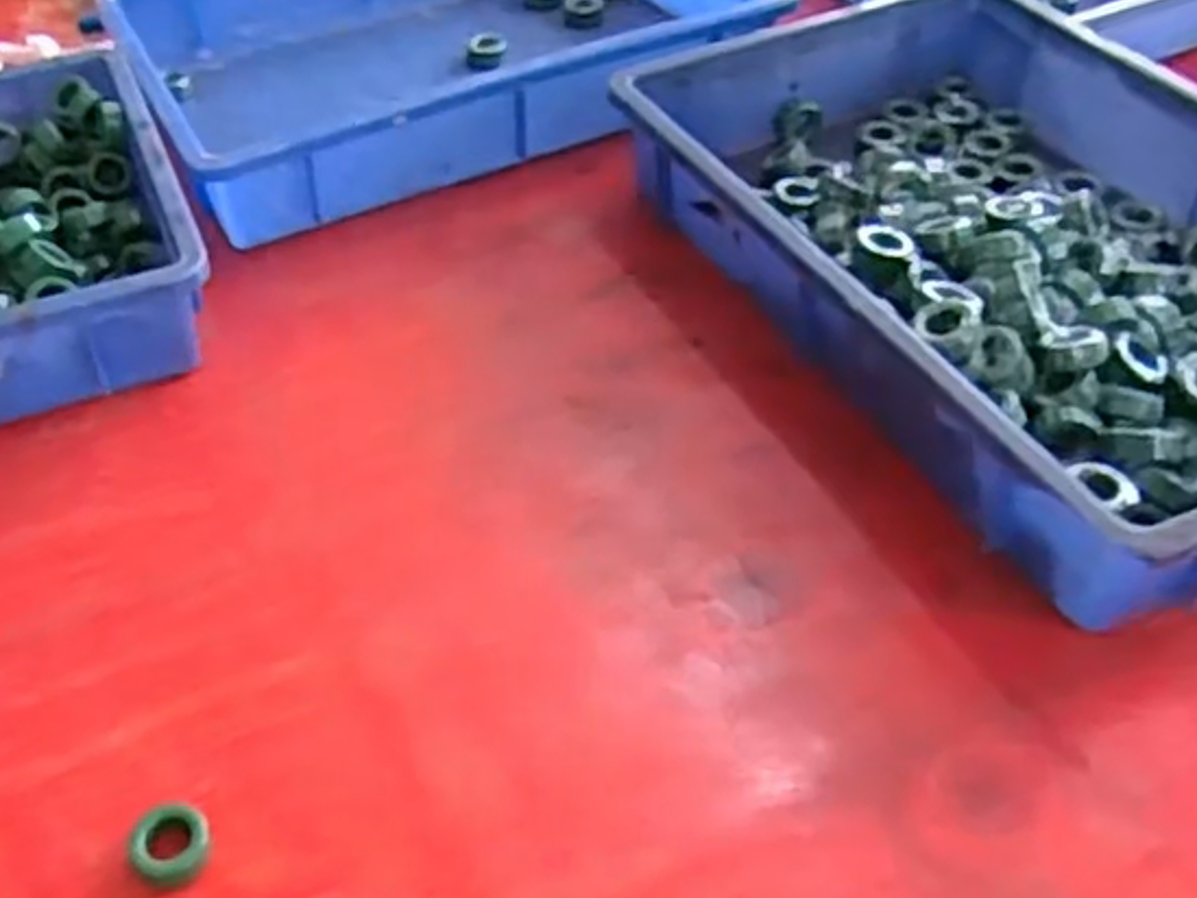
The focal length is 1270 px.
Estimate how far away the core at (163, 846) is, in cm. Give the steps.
Endpoints: (167, 803), (167, 889)
Physical size ≈ 3.4 cm
Size in the image = 889 - 803 = 86 px
Distance from the camera = focal length · physical size / size in the image = 1270 · 3.4 / 86 = 50.2 cm
